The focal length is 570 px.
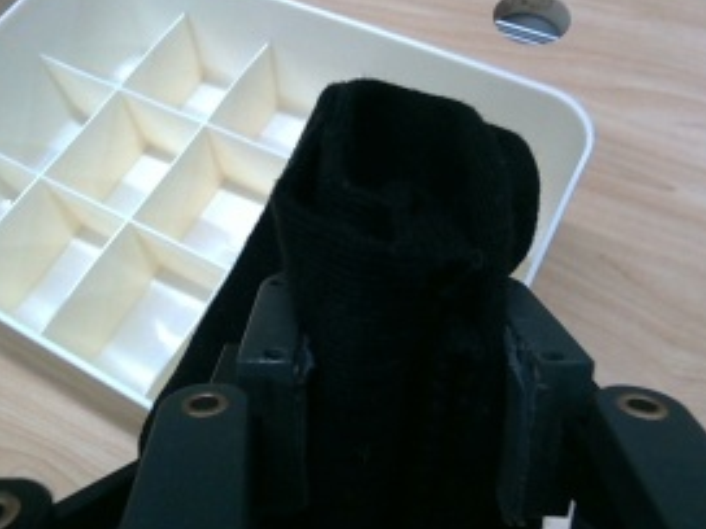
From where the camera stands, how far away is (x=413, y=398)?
78 mm

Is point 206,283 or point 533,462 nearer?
point 533,462

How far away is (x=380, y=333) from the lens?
74mm

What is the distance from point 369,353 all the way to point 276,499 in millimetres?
24

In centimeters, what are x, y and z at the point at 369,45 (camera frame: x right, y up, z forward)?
(0.8, 10.7, 27.7)

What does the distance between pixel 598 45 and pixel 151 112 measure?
277 mm

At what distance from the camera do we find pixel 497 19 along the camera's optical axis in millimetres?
381

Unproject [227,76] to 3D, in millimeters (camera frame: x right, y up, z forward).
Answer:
(-78, 115, 347)

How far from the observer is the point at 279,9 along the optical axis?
0.939 ft

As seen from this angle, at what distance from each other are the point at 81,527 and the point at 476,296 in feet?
0.183

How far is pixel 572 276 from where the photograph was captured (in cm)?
29.2

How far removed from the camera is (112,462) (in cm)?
25.8

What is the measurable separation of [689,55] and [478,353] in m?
0.368

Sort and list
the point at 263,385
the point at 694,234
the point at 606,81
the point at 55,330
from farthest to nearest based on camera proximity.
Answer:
the point at 606,81 > the point at 694,234 > the point at 55,330 > the point at 263,385

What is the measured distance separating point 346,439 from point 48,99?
1.066 feet

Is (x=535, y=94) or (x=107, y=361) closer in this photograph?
(x=535, y=94)

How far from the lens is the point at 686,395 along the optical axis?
26.2 cm

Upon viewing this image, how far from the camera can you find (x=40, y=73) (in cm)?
31.3

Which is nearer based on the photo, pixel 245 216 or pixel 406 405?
pixel 406 405

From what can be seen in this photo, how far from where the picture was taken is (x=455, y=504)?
81 mm

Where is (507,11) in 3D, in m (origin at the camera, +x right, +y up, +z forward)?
(0.104, 0.170, 0.385)

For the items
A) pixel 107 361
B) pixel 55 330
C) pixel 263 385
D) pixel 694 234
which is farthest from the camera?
pixel 694 234

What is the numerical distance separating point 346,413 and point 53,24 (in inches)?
12.85
